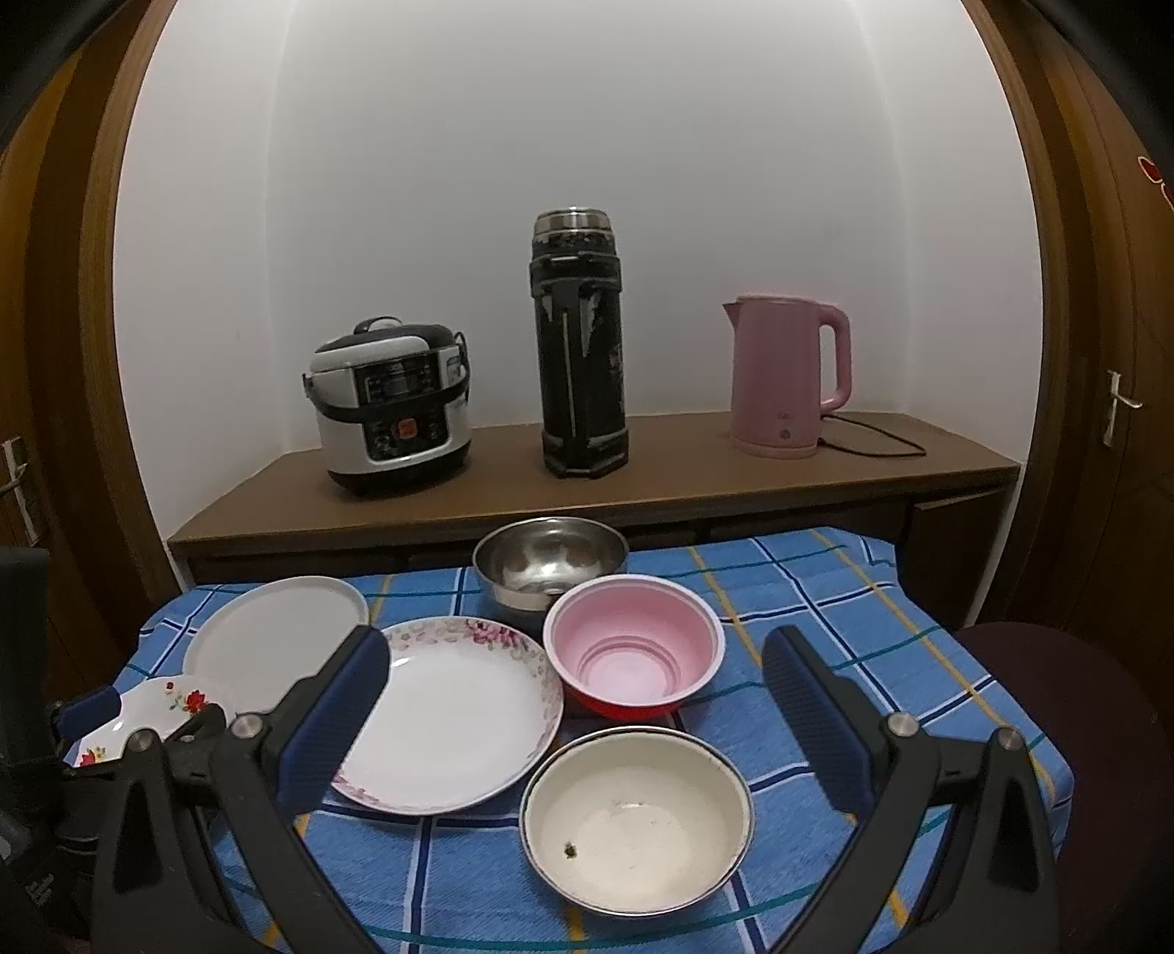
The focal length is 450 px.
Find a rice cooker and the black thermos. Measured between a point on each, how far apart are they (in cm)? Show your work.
Rice cooker: pixel (389, 408), depth ~ 48.7 cm
Black thermos: pixel (580, 346), depth ~ 48.3 cm
Difference in the image plane ~ 23.2 cm
Depth difference = 48.7 - 48.3 = 0.4 cm
Distance = sqrt(difference in the image plane**2 + depth difference**2) = sqrt(23.2**2 + 0.4**2) = 23.2 cm
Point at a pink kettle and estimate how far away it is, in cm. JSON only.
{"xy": [789, 375], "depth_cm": 55.7}
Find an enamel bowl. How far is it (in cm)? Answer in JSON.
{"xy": [639, 815], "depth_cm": 20.0}
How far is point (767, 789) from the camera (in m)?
0.203
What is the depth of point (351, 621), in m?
0.369
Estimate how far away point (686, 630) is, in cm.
30.5
